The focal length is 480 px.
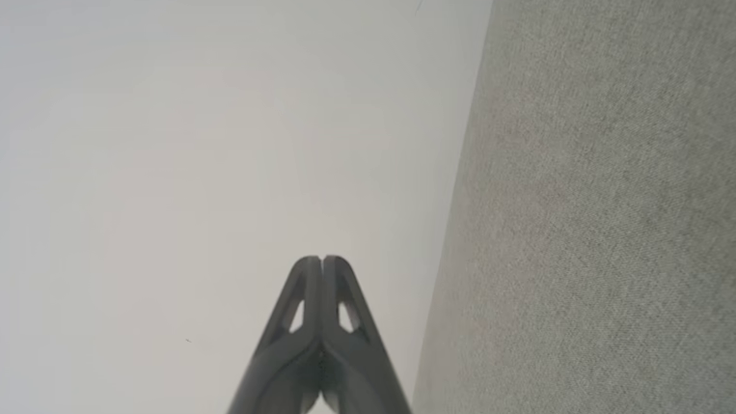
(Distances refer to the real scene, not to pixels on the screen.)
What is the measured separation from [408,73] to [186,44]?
24.5 centimetres

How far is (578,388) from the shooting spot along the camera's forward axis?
8.97 inches

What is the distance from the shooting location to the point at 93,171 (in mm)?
522

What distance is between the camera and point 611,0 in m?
0.20

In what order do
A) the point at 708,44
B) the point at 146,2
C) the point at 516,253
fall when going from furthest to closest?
the point at 146,2
the point at 516,253
the point at 708,44

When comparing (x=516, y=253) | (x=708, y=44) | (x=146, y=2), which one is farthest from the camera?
(x=146, y=2)

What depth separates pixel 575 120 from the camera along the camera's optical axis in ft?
0.75

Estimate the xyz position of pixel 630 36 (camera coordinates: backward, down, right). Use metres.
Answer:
(-0.193, -0.067, 0.102)

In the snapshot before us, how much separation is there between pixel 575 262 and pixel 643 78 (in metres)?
0.09

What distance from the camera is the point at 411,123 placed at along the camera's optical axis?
0.56 metres

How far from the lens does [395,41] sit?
0.52 metres

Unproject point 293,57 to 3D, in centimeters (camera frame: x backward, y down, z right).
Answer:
(-50.9, -16.3, -8.1)

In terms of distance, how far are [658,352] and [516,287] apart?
0.11 m

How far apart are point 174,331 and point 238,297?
106 millimetres

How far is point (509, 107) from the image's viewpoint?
0.30m

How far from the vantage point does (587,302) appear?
0.22 metres

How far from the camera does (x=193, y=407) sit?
2.293 ft

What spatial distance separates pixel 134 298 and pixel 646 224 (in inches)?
23.56

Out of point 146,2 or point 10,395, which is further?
point 10,395

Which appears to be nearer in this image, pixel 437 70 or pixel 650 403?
pixel 650 403

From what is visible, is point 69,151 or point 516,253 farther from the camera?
point 69,151

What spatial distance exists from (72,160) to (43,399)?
388 millimetres

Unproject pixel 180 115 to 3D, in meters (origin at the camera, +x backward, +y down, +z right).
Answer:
(-0.513, -0.102, -0.210)
